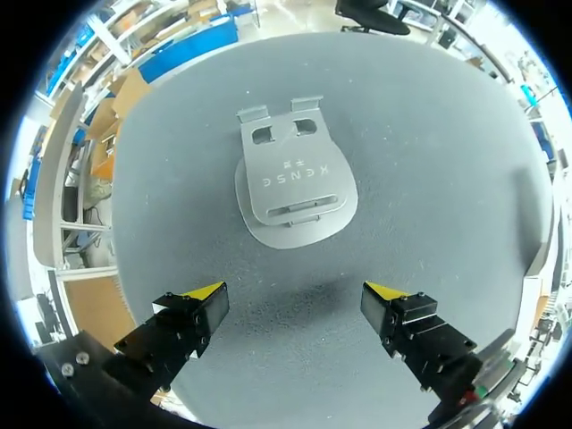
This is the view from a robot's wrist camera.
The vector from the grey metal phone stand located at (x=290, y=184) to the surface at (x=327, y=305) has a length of 8.8 cm.
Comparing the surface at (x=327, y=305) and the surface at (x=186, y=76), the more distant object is the surface at (x=186, y=76).
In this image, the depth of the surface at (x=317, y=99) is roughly 10.8 cm.
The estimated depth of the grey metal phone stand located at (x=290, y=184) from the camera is 11.3 cm.
